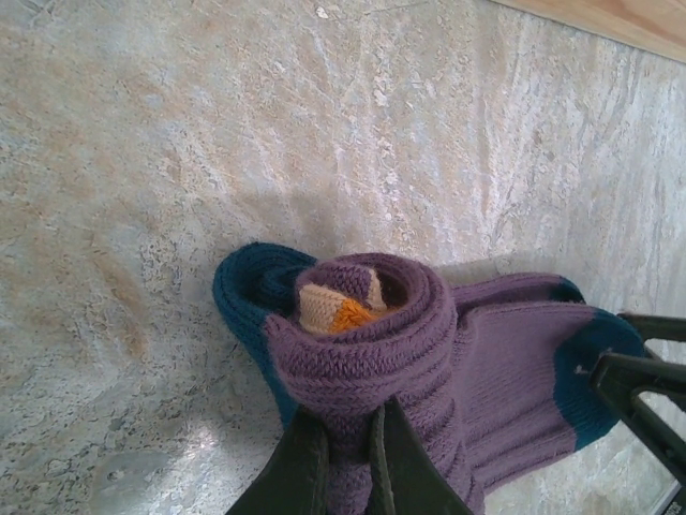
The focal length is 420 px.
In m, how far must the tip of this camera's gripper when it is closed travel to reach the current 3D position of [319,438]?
0.028

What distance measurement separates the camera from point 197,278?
0.103m

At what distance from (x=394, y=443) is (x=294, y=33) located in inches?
4.14

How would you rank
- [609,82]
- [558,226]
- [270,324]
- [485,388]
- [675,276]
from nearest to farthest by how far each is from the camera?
1. [270,324]
2. [485,388]
3. [558,226]
4. [609,82]
5. [675,276]

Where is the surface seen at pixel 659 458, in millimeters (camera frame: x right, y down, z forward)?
(112, 70, 147)

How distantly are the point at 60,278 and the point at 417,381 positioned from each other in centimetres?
7.7

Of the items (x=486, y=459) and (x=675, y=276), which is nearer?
(x=486, y=459)

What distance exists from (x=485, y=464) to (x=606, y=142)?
179mm

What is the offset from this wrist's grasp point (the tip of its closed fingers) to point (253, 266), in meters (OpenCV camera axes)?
(-0.024, -0.031, 0.011)

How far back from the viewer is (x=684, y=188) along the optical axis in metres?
0.298

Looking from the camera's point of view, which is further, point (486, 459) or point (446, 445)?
point (486, 459)

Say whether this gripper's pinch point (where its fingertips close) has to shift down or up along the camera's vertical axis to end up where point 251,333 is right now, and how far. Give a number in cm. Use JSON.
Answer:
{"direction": "up", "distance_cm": 1.7}

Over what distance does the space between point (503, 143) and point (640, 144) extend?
0.465ft

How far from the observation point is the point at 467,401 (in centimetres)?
15.2

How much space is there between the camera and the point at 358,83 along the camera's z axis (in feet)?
0.419

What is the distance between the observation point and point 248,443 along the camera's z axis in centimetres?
11.2

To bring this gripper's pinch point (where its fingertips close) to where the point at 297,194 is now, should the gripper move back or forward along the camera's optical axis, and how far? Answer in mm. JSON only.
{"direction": "forward", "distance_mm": 22}

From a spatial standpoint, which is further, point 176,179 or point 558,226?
point 558,226

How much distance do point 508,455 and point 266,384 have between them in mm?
109

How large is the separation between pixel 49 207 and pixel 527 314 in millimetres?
152

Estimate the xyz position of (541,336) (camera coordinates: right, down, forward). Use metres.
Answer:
(0.080, 0.031, 0.168)

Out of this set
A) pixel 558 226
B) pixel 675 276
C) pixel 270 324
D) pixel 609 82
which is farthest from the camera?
pixel 675 276

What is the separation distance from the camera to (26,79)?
0.082 meters

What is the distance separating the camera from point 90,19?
0.087 metres

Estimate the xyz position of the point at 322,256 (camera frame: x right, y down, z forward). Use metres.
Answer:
(-0.006, -0.001, 0.123)

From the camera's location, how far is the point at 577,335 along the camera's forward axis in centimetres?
17.5

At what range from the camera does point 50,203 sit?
8.5 centimetres
